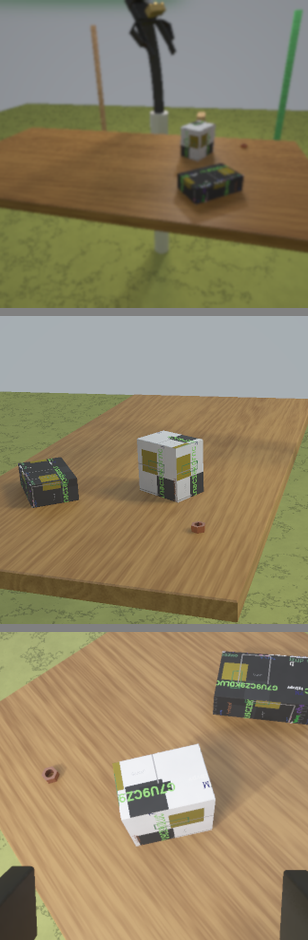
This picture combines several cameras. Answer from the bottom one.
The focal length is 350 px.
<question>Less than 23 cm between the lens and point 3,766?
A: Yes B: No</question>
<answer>B</answer>
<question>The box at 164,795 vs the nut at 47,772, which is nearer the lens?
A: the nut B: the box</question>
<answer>B</answer>
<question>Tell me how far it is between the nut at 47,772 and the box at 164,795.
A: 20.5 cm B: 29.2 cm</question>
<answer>A</answer>
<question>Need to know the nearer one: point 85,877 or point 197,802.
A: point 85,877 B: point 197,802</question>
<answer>B</answer>
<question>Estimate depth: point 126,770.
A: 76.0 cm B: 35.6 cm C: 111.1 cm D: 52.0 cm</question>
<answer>B</answer>
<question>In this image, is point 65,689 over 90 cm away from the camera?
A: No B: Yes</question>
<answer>A</answer>
